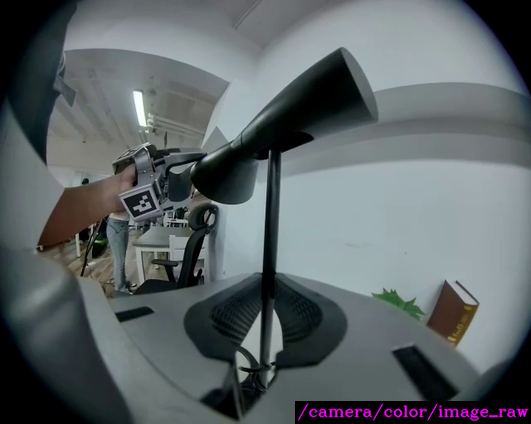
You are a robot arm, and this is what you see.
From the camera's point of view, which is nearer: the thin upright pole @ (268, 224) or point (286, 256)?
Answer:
thin upright pole @ (268, 224)
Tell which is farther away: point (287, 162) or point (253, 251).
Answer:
point (253, 251)
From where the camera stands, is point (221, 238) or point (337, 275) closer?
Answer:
point (337, 275)
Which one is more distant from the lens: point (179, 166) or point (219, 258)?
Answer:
point (219, 258)
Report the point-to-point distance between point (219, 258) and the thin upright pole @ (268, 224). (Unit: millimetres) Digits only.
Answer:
764
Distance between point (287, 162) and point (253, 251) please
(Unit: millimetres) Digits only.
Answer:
571
